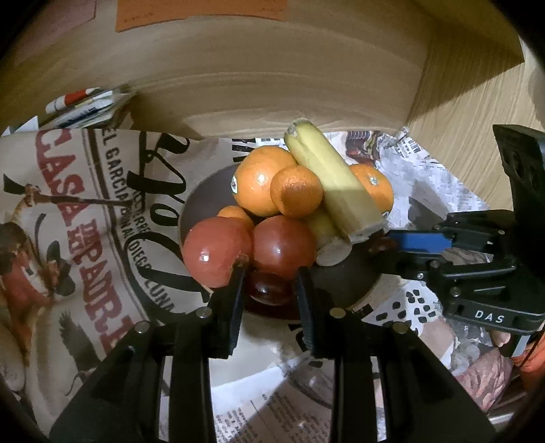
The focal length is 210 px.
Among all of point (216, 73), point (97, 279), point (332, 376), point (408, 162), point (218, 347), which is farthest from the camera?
point (408, 162)

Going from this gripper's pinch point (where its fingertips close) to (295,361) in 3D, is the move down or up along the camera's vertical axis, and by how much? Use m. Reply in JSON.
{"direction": "down", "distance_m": 0.065}

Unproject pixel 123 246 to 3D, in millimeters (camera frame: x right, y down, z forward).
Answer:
(-144, 25, 164)

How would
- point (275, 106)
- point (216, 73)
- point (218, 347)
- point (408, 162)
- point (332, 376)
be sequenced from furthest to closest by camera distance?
point (408, 162), point (275, 106), point (216, 73), point (332, 376), point (218, 347)

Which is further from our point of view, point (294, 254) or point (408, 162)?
point (408, 162)

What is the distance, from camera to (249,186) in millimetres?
169

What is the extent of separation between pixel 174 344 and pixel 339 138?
37.1 cm

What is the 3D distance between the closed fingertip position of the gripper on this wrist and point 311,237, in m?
0.039

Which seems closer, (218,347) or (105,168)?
(218,347)

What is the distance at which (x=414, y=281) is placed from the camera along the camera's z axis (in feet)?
0.569

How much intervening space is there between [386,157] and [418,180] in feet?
0.264

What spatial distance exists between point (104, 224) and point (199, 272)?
0.120 meters

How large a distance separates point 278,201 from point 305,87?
21.9 centimetres

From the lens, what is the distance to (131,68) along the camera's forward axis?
0.153 m

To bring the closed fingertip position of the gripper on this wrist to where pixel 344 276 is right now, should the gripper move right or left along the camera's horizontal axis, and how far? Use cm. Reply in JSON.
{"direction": "right", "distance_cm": 6.1}

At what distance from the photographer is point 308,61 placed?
0.229 m

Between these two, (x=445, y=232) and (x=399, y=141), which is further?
(x=399, y=141)

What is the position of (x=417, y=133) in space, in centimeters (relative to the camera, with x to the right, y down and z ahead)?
(31.1, -18.7, 34.4)

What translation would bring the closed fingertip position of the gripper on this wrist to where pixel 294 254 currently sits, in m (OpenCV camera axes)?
(0.015, -0.013, 0.006)

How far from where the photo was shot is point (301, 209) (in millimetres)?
142

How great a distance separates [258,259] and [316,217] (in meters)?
0.056

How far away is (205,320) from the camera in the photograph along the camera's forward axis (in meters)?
0.073

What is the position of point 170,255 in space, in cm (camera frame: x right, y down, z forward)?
(-8.9, 3.1, 16.6)

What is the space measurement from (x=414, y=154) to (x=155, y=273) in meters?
0.493

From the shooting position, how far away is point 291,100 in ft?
0.885

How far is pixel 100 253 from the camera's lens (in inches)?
6.08

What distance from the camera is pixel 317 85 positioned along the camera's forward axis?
26.3 cm
